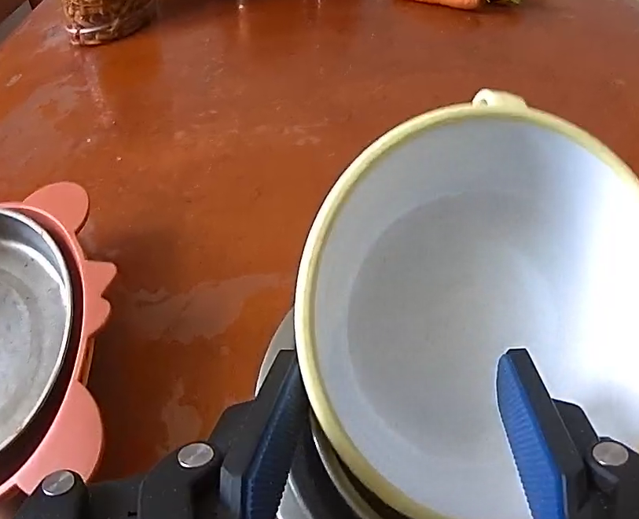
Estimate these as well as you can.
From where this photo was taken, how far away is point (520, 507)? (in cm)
10.2

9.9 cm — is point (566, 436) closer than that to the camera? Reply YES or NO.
YES.

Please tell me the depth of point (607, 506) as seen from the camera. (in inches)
2.4

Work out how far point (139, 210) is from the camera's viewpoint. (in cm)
26.3

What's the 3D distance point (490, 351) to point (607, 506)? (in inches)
3.3

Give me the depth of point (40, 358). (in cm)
18.8

